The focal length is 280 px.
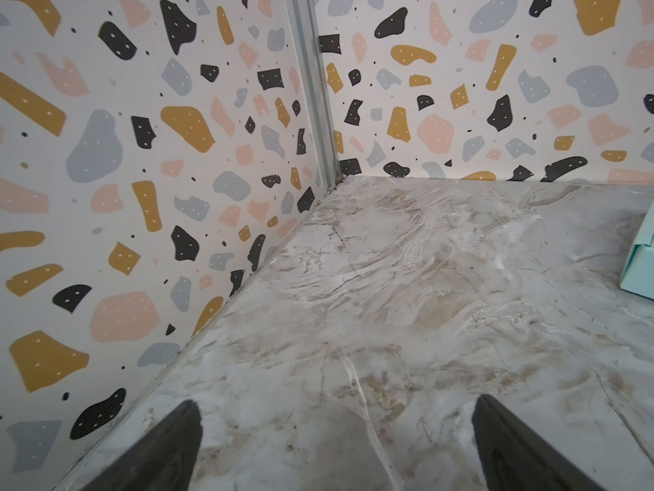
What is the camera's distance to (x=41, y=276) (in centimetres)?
23.8

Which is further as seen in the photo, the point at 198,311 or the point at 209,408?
the point at 198,311

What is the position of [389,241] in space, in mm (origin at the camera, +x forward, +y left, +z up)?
(351, -80, 3)

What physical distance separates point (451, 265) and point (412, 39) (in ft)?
1.048

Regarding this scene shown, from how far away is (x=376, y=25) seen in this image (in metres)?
0.423

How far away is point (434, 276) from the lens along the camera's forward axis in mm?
289

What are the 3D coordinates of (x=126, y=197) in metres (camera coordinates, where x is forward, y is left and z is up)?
(0.286, 0.199, 0.044)

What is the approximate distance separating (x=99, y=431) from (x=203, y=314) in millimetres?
142

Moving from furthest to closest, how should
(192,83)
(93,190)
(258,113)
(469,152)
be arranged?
(469,152), (258,113), (192,83), (93,190)

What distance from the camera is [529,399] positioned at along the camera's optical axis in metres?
0.182

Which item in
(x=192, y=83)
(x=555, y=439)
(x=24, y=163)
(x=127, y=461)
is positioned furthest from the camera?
(x=192, y=83)

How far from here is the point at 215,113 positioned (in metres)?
0.359

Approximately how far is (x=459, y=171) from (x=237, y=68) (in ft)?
1.213

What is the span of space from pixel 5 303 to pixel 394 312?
1.035 ft

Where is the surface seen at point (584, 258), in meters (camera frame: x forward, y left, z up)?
(0.268, -0.256, -0.012)

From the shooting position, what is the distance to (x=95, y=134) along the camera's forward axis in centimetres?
26.1

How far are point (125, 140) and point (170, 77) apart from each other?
0.275ft

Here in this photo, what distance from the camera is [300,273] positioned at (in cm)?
33.7

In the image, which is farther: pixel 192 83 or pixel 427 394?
pixel 192 83

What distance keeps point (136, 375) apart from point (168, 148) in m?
0.232

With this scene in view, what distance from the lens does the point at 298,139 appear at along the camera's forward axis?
1.634ft

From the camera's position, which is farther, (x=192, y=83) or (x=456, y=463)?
(x=192, y=83)

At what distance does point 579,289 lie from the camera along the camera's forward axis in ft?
0.790
